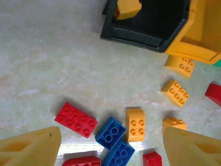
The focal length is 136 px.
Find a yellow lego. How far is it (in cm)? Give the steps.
Position in the image: (135, 124)
Edges: (135, 141), (135, 107)
Size in pixels = 141 - 107 = 34 px
Actual size: about 6.3 cm
Distance from the camera = focal length * actual size / size in pixels = 136 * 6.3 / 34 = 25.2 cm
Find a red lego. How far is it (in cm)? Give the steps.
Position in the image: (76, 119)
Edges: (59, 110), (93, 130)
Size in pixels = sqrt((93 - 59)^2 + (130 - 110)^2) = 39 px
Actual size: about 6.4 cm
Distance from the camera = focal length * actual size / size in pixels = 136 * 6.4 / 39 = 22.3 cm
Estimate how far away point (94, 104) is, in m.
0.247
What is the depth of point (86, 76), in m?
0.243
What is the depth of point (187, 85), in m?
0.300
